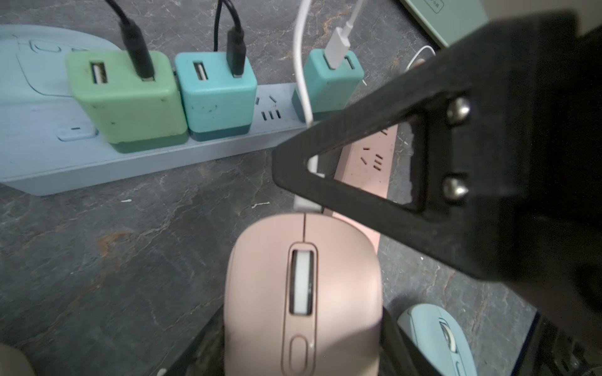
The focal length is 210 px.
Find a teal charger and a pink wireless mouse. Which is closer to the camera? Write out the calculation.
Teal charger: at (218, 96), depth ≈ 11.4 cm
Pink wireless mouse: at (304, 296), depth ≈ 7.4 cm
Compare the depths: 7.4 < 11.4
Answer: pink wireless mouse
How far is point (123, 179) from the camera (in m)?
0.148
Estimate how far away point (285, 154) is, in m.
0.088
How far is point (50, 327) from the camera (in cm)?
11.4
